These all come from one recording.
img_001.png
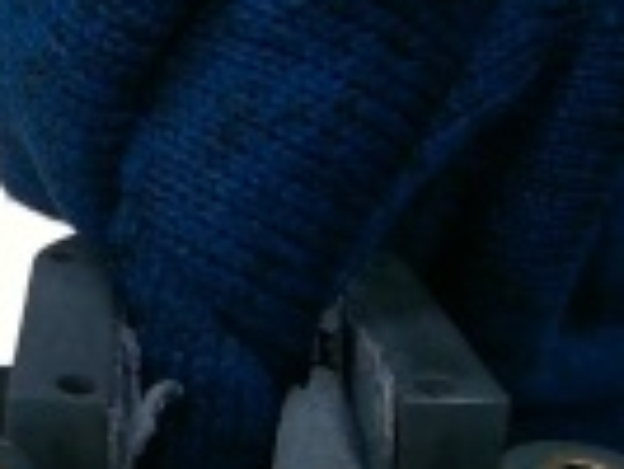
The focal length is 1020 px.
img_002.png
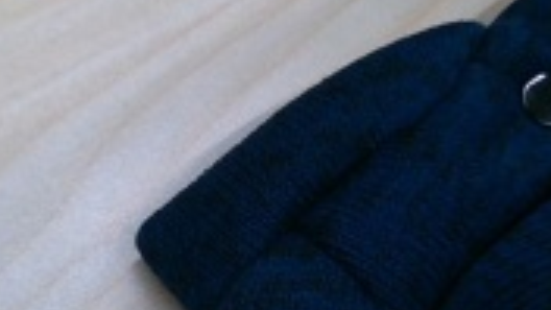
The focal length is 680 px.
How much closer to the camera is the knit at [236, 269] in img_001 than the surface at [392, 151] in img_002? 2.3 cm
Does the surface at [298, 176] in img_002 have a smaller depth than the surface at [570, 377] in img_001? yes
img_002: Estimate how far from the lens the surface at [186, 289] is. 11.9 cm
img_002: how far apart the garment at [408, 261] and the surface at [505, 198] 2.1 cm
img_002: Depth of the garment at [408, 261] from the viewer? 10.1 cm
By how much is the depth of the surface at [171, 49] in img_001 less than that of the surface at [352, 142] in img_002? 2.3 cm
